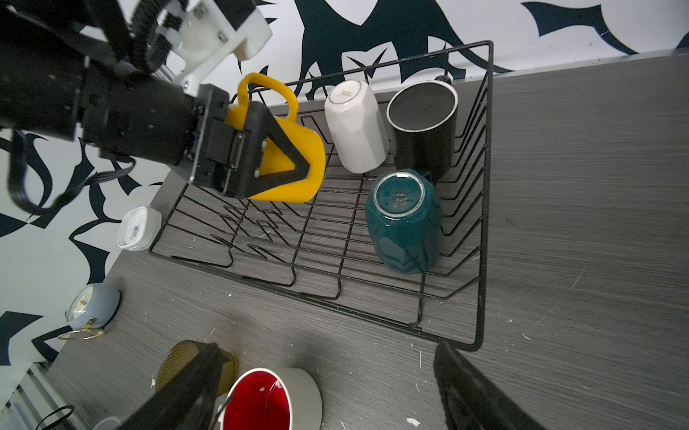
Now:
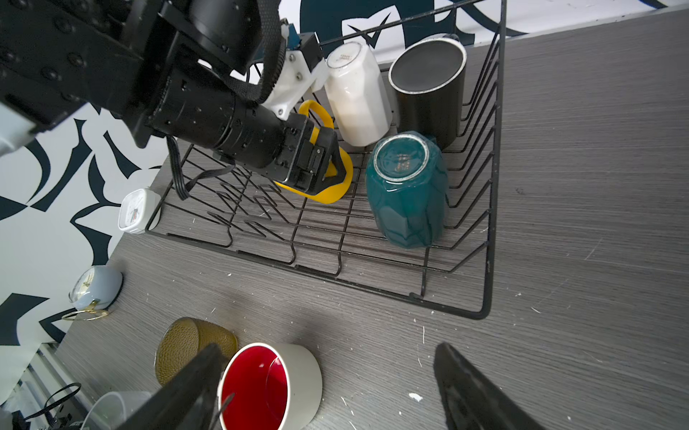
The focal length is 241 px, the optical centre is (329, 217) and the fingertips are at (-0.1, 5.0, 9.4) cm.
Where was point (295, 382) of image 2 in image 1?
[296, 407]
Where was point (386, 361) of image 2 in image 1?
[385, 386]
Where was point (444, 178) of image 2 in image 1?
[438, 211]
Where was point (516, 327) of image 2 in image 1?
[508, 353]
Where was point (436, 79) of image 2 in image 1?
[430, 119]
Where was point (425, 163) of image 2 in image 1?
[421, 201]
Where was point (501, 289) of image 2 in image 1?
[494, 315]
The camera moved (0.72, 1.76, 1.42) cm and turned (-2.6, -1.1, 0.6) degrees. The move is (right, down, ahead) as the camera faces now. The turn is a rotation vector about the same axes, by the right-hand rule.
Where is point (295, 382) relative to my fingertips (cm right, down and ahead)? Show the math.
Same point in image 1: (296, 407)
Lens distortion: small, but non-square pixels can throw off triangulation
Depth by eye ≈ 23.7 cm
Right of the camera ≈ -3.2 cm
Down from the camera ≈ 15.2 cm
From the fingertips = (right, down, depth) − fingertips = (-3.2, 15.2, 23.7) − (-0.1, 5.0, 9.4) = (-3.1, 10.2, 14.3) cm
Between the fingers? no
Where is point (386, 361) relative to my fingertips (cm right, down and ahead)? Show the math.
Same point in image 1: (385, 386)
Lens distortion: small
Without the rotation = (385, 386) rotated by (2.6, 1.1, -0.6) degrees = (390, 370)
Parallax in y = 370 − 361 = 9 px, too small to triangulate
Depth by eye ≈ 27.3 cm
Right of the camera ≈ 6.6 cm
Down from the camera ≈ 15.4 cm
From the fingertips = (right, down, depth) − fingertips = (6.6, 15.4, 27.3) − (-0.1, 5.0, 9.4) = (6.7, 10.4, 17.9) cm
Between the fingers? no
